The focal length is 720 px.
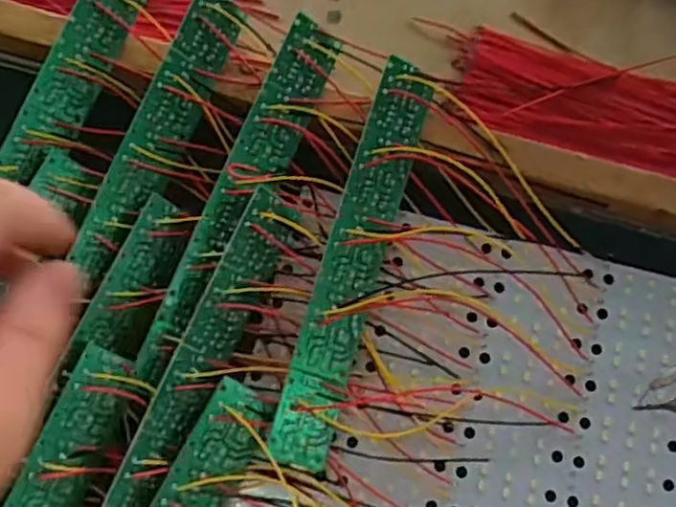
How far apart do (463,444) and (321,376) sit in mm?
66

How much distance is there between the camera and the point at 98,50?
1.043 ft

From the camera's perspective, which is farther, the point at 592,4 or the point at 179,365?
the point at 592,4

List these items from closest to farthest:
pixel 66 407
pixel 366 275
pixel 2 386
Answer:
pixel 2 386, pixel 66 407, pixel 366 275

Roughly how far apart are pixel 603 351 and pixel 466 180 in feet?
0.311

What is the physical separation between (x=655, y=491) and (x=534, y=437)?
0.052 metres

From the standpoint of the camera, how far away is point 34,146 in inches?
12.19

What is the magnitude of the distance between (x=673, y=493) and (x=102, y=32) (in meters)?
0.311

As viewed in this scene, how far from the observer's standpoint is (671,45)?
1.143 feet

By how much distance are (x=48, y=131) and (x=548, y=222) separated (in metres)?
0.219

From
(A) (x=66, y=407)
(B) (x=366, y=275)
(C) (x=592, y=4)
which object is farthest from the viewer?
(C) (x=592, y=4)

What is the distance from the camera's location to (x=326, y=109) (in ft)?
1.040

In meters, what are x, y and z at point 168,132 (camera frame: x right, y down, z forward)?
(-0.074, -0.053, 0.312)

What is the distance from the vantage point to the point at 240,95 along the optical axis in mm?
320

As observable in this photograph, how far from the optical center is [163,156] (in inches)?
12.27

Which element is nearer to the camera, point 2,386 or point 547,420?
point 2,386

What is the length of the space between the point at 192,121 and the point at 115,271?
74 millimetres

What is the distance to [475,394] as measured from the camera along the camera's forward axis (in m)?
0.301

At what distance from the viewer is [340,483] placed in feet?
0.948

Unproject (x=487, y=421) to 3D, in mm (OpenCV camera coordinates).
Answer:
(62, 70, 298)

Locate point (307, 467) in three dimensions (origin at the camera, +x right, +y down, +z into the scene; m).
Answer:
(-0.012, 0.085, 0.284)

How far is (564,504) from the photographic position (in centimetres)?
29.0

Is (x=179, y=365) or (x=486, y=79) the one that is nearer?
(x=179, y=365)
